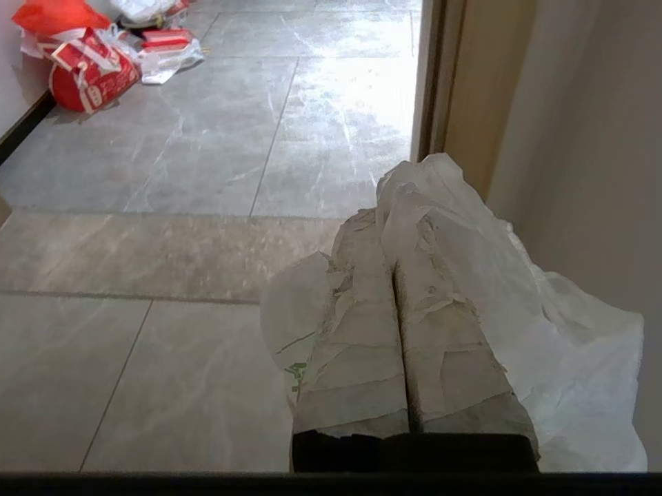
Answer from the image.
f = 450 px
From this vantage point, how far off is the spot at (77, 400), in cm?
~79.9 centimetres

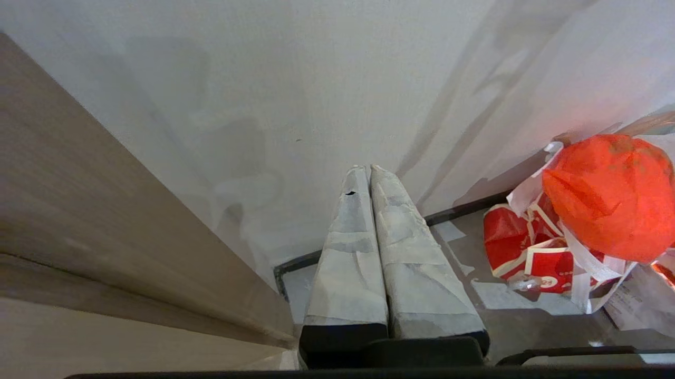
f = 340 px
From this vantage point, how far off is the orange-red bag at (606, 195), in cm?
~45.7 centimetres

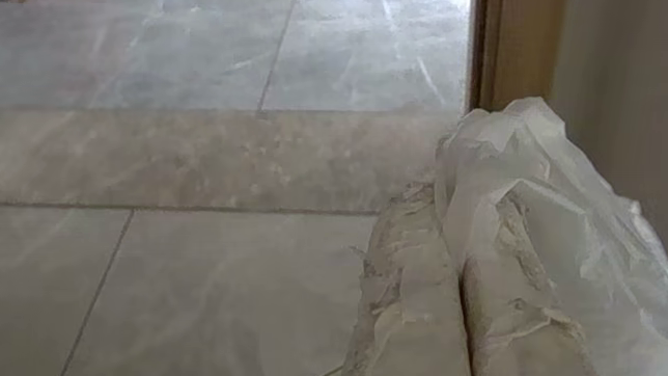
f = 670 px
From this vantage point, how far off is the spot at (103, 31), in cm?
~149.1 centimetres

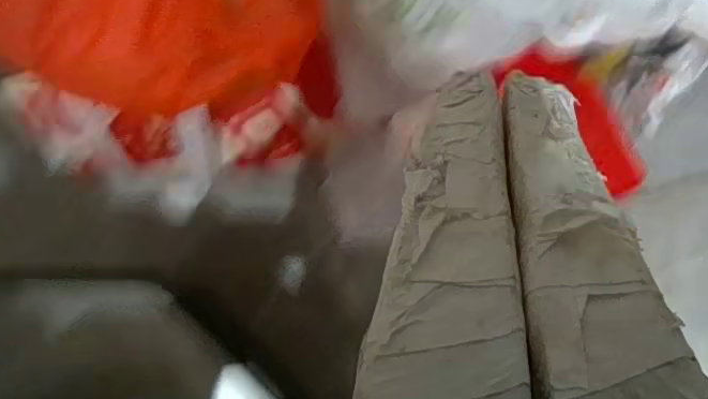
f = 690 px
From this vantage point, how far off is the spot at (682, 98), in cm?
~67.4 centimetres

